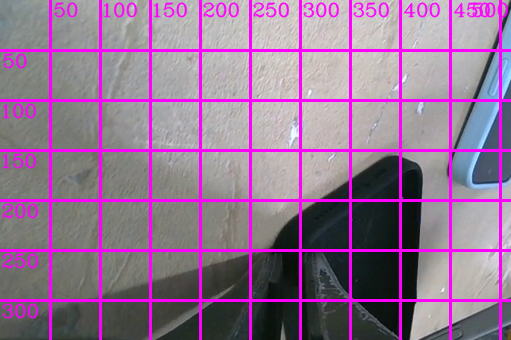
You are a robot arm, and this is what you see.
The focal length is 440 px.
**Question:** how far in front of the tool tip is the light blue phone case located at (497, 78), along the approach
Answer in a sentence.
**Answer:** In the pointing direction, the distance still to close between the jaws and the light blue phone case located at (497, 78) is 3.8 inches.

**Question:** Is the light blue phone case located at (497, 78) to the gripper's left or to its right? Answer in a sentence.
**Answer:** The lateral correction needed for the light blue phone case located at (497, 78) is to the right.

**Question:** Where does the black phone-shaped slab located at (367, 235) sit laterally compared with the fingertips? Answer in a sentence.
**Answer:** The horizontal offset in the image from the tool tip to the black phone-shaped slab located at (367, 235) is 1.1 inches right.

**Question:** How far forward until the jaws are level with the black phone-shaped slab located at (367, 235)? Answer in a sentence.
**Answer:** Only counting the approach direction, the black phone-shaped slab located at (367, 235) is forward of the fingertip plane by 1.0 inches.

